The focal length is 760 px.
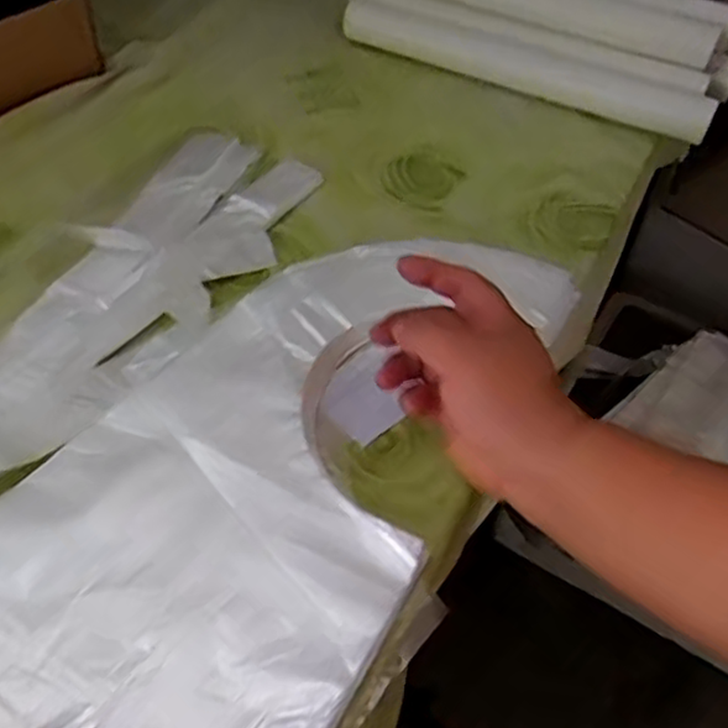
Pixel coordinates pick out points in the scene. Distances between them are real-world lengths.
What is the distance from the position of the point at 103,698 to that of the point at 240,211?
373 mm

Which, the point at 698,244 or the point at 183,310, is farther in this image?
the point at 698,244

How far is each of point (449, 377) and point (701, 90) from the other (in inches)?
18.36

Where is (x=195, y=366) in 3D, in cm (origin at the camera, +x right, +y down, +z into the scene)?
(-10.9, 0.2, 48.6)

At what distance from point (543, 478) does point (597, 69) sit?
0.487m

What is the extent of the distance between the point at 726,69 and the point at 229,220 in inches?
18.98

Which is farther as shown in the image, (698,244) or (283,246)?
(698,244)

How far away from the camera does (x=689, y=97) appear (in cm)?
68.9

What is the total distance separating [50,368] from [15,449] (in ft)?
0.205

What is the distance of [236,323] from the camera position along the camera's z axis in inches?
20.05

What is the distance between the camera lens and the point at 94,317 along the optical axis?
515 mm

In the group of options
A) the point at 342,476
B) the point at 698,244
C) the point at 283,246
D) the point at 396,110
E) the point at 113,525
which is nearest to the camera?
the point at 113,525

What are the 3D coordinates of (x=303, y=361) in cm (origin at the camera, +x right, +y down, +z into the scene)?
(-3.9, -0.1, 49.1)

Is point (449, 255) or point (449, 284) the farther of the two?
point (449, 255)

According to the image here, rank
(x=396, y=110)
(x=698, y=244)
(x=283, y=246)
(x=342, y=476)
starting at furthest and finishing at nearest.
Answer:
(x=698, y=244)
(x=396, y=110)
(x=283, y=246)
(x=342, y=476)

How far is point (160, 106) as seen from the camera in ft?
2.254

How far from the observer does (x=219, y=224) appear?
0.588m

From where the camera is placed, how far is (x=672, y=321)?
111.7 cm

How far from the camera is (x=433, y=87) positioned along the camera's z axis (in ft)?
2.347

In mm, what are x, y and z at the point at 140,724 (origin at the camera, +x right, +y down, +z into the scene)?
(-105, 170, 347)

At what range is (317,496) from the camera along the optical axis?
0.429m

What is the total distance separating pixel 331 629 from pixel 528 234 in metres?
0.363

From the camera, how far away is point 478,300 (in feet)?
1.436
